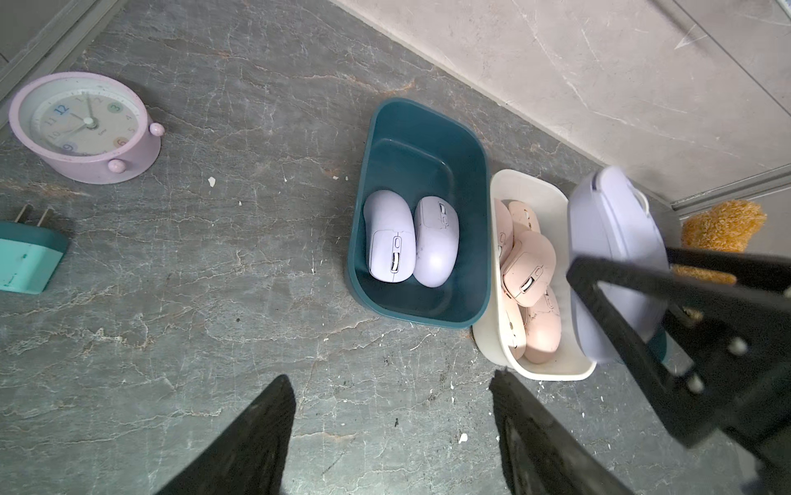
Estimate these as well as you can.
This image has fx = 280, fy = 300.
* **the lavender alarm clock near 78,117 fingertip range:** 0.346 m
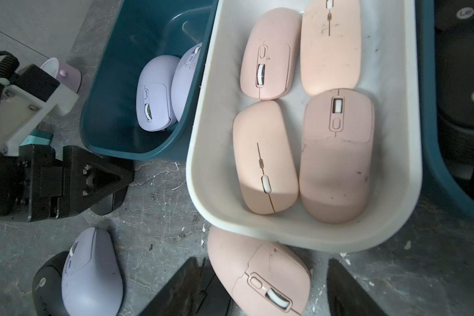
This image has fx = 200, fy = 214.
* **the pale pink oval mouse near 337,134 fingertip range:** 0.105 m
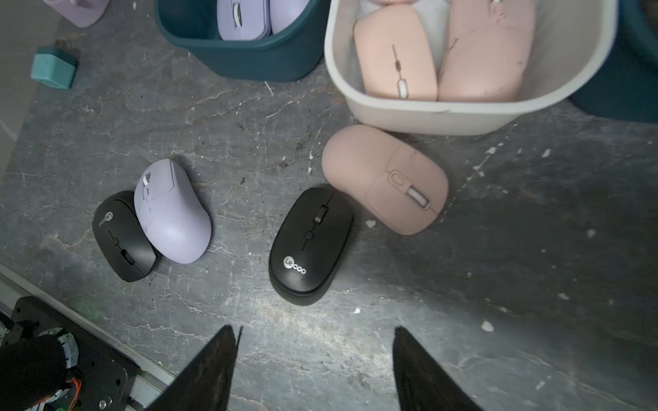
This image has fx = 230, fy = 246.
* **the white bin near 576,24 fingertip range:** 0.225 m
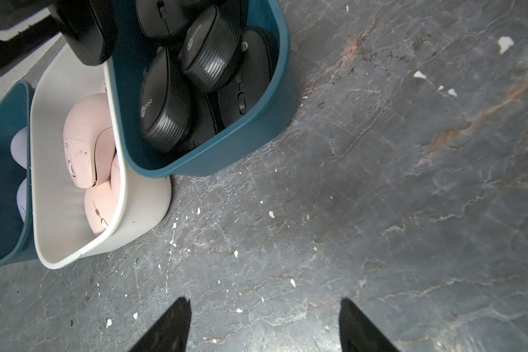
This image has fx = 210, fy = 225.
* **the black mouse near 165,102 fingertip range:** 0.163 m
